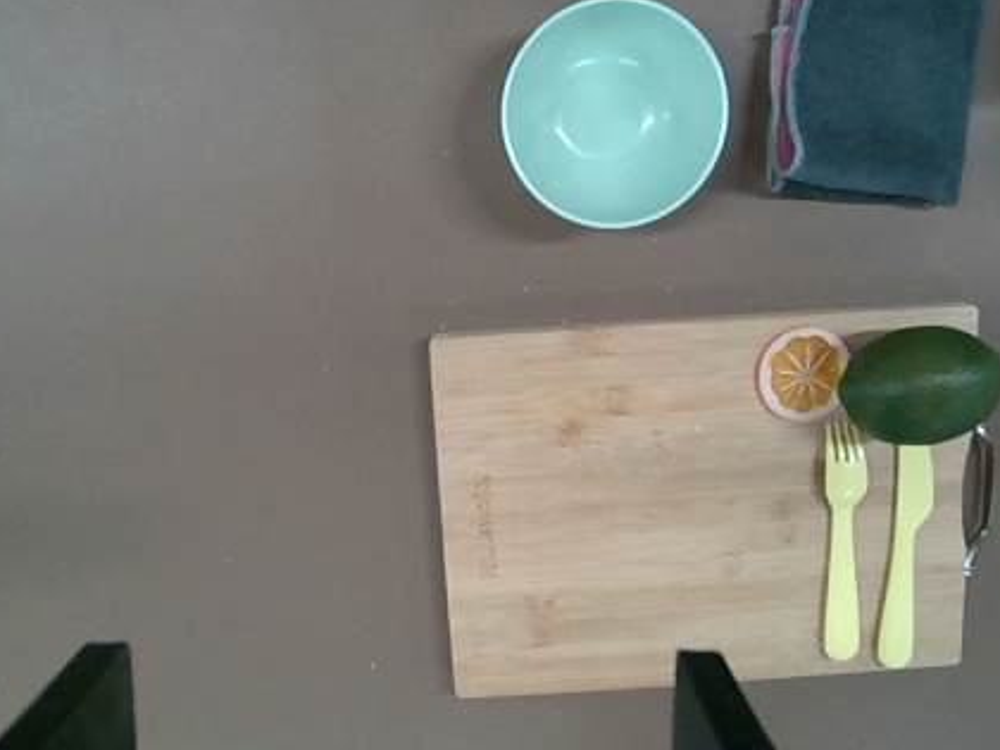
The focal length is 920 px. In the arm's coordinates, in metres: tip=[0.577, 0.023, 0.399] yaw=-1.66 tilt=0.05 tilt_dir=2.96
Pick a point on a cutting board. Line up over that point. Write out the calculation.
Cutting board: at (634, 513)
Where the gripper would land: (450, 326)
Error right in the image ≈ 0.111 m
Error up in the image ≈ -0.117 m
Image right, in the arm's axes = (cos(yaw), sin(yaw)) = (cos(-1.66), sin(-1.66)) = (-0.089, -0.996)
Image up, in the arm's axes = (-sin(yaw), cos(yaw)) = (0.996, -0.089)
Move = error right · image right + error up · image up = 0.111 · (-0.089, -0.996) + (-0.117) · (0.996, -0.089) = (-0.126, -0.100) m
Target = tip + move = (0.577, 0.023) + (-0.126, -0.100) = (0.451, -0.077) m
Length of the move = √((-0.126)² + (-0.100)²) = 0.161 m
Lined up before the move (within 0.02 m)? 0.161 ≥ 0.02, so no
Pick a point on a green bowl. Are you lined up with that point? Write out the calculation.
Green bowl: at (617, 108)
Where the gripper would land: (450, 326)
Error right in the image ≈ 0.097 m
Error up in the image ≈ 0.126 m
Image right, in the arm's axes = (cos(yaw), sin(yaw)) = (cos(-1.66), sin(-1.66)) = (-0.089, -0.996)
Image up, in the arm's axes = (-sin(yaw), cos(yaw)) = (0.996, -0.089)
Move = error right · image right + error up · image up = 0.097 · (-0.089, -0.996) + 0.126 · (0.996, -0.089) = (0.117, -0.108) m
Target = tip + move = (0.577, 0.023) + (0.117, -0.108) = (0.694, -0.085) m
Length of the move = √(0.117² + (-0.108)²) = 0.159 m
Lined up (within 0.02 m)? 0.159 ≥ 0.02, so no
